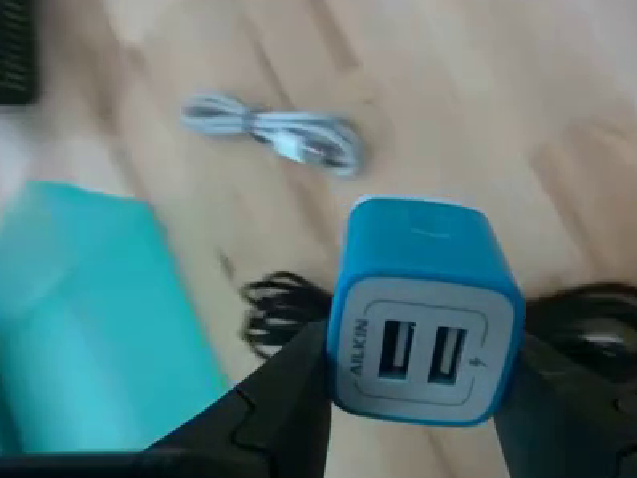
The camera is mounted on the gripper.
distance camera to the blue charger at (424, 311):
8.9 cm
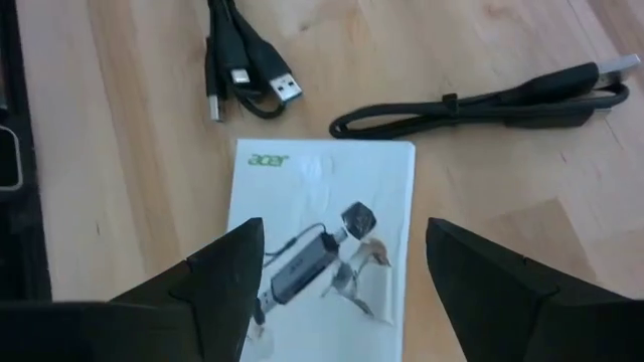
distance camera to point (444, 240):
9.2 cm
